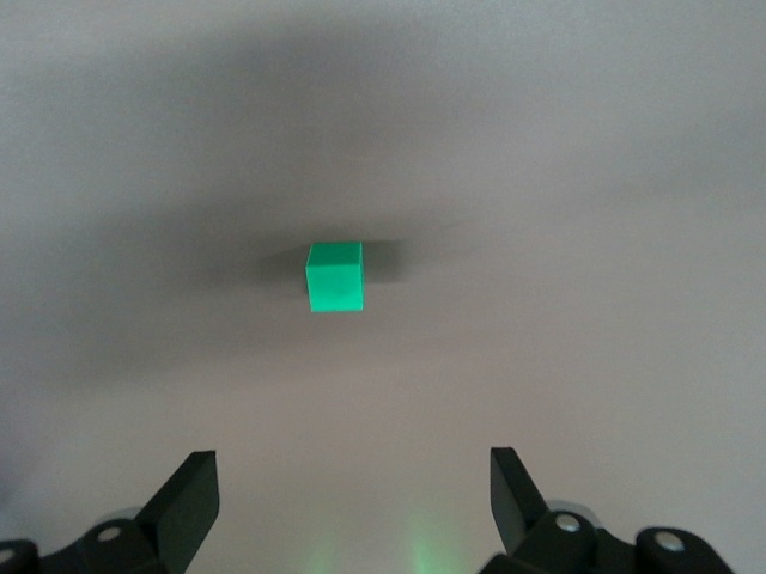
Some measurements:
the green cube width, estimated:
37 mm
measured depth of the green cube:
299 mm
